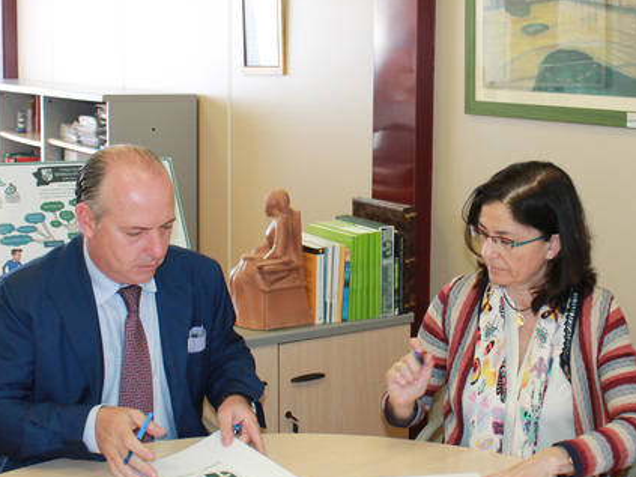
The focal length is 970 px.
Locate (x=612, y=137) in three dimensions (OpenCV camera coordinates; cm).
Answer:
(90, -31, 293)

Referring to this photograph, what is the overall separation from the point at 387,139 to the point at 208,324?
5.18 feet

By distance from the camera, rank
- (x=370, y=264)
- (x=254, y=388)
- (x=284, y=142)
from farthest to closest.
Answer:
1. (x=284, y=142)
2. (x=370, y=264)
3. (x=254, y=388)

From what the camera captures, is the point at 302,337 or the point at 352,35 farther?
the point at 352,35

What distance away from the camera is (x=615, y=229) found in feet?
9.71

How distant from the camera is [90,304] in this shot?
2.17m

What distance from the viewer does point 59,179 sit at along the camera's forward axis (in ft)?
10.5

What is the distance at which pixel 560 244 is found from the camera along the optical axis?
2284mm

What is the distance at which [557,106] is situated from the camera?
3081 mm

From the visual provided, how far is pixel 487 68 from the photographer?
11.0 feet

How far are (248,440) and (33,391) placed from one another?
0.48 metres

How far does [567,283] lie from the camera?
2.27 m

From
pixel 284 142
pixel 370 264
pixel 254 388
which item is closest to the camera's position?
pixel 254 388

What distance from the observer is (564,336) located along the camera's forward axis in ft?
7.40

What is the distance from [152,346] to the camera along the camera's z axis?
2.29 m

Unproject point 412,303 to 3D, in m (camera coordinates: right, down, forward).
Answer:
(0.35, 0.24, 3.59)

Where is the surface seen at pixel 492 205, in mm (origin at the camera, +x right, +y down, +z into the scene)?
(415, -79, 2295)

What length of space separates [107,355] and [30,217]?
1.02 m

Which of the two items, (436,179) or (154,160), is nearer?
(154,160)

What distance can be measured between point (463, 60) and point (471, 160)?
360mm

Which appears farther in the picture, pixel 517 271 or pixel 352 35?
pixel 352 35

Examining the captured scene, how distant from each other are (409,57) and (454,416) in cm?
165

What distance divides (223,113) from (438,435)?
7.11 ft
